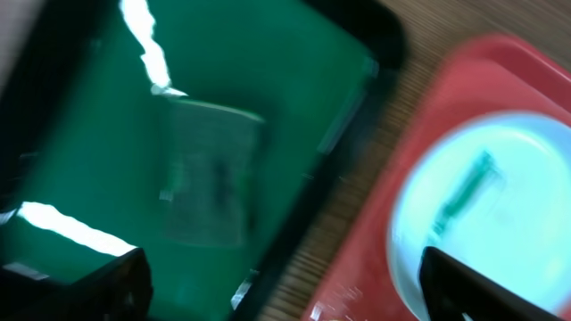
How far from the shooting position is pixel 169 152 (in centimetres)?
20.0

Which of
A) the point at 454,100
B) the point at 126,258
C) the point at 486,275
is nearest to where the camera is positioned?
the point at 126,258

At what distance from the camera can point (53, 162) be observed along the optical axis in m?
0.191

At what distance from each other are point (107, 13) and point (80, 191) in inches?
4.65

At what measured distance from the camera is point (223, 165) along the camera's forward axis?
7.15 inches

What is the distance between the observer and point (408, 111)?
0.218 m

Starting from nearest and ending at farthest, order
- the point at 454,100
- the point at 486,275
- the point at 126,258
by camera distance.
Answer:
the point at 126,258
the point at 454,100
the point at 486,275

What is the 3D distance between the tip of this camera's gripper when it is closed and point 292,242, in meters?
0.132

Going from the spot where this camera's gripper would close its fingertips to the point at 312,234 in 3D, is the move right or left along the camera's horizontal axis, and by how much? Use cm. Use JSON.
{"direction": "right", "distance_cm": 2.1}

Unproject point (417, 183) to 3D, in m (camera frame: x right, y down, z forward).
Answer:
(0.101, 0.017, 0.224)

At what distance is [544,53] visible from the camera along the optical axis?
226 millimetres

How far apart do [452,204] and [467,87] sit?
9.1 centimetres

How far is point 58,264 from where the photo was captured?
0.203 metres

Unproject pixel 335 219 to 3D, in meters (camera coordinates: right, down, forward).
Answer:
(0.038, 0.046, 0.226)

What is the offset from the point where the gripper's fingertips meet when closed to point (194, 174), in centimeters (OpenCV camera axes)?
(-5.7, -2.6, 8.6)

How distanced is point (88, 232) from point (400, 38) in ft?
0.859

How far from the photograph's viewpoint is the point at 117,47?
0.185 metres

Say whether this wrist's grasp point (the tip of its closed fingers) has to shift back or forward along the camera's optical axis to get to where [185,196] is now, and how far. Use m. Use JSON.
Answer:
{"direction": "forward", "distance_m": 0.089}

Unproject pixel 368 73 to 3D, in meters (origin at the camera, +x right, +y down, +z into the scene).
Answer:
(0.058, -0.063, 0.208)

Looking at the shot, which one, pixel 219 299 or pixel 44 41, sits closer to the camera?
pixel 44 41

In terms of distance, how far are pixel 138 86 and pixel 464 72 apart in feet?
0.763

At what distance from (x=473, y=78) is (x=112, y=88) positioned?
0.847ft

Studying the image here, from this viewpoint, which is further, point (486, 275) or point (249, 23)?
point (486, 275)

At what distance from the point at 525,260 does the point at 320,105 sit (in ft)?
0.739

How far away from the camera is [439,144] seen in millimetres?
223

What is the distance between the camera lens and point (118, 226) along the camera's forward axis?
0.668 feet

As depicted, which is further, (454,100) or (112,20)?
(454,100)
